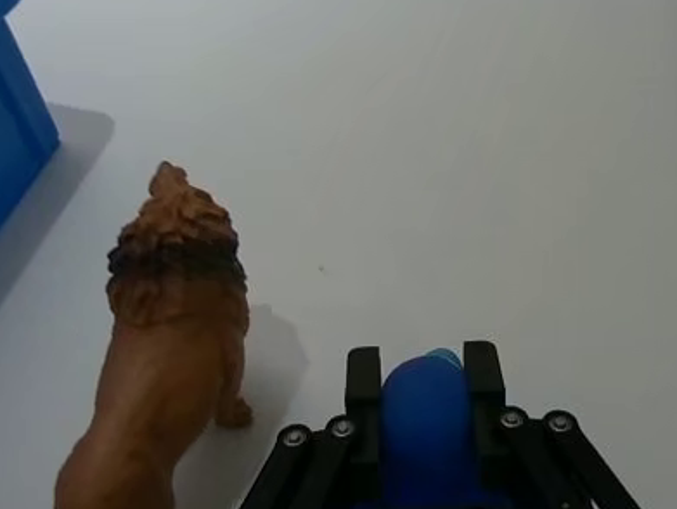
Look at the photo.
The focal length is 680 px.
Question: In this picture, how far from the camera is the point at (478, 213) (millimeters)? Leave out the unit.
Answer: 249

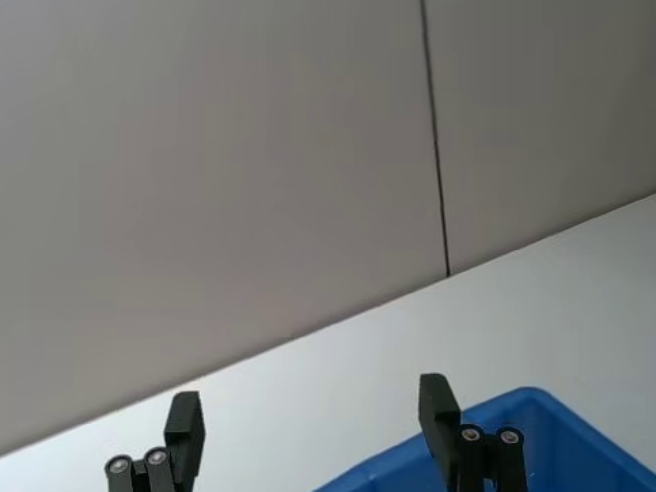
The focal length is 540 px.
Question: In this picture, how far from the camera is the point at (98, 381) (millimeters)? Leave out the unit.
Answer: 485

